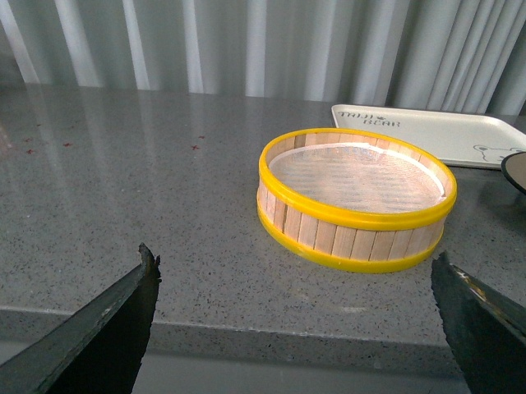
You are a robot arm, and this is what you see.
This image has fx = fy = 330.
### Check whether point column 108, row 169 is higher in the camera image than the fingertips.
yes

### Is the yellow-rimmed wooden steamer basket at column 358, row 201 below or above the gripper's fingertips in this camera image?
above

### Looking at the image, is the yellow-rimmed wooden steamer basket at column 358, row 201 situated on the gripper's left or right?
right

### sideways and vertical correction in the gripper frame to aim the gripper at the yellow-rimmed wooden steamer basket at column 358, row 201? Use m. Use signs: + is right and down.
0.101, 0.116

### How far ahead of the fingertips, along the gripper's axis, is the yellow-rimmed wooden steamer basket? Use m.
0.245

